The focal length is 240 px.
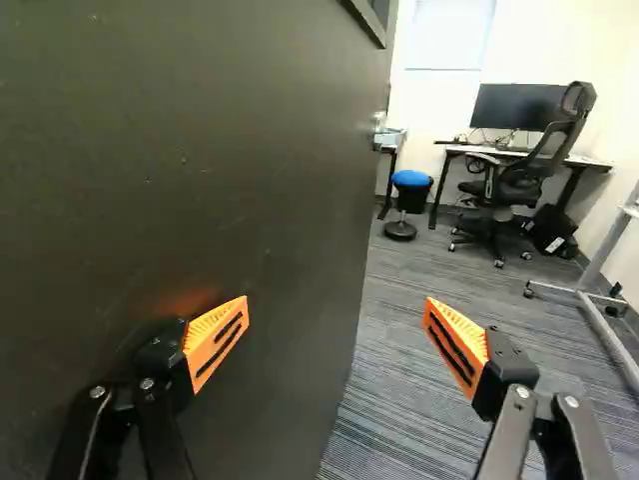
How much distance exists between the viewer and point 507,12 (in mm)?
2002

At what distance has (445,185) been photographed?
9.103ft

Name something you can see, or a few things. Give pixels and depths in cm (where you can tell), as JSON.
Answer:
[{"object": "blue-topped stool", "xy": [409, 180], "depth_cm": 195.6}, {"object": "office chair", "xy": [504, 184], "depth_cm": 174.7}, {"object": "door", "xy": [200, 150]}]

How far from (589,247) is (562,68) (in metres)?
1.604

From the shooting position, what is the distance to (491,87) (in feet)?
6.735

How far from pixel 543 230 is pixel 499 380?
9.462 ft

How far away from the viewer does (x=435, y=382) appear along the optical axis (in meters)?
1.073

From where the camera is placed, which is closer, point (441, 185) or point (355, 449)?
point (355, 449)

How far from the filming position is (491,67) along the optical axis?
7.252ft

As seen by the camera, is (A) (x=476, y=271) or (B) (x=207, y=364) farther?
(A) (x=476, y=271)

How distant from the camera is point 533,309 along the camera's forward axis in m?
1.488

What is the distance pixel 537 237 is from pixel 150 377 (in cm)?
298.3

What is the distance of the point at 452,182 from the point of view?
273.1 centimetres

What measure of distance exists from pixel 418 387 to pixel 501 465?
116.8cm

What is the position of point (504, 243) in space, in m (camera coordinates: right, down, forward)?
(1.688, -0.064, 2.261)

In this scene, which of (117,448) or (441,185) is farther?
(441,185)

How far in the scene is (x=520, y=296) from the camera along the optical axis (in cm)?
159.4

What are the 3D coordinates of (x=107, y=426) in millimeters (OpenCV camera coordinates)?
(-94, 75, 97)
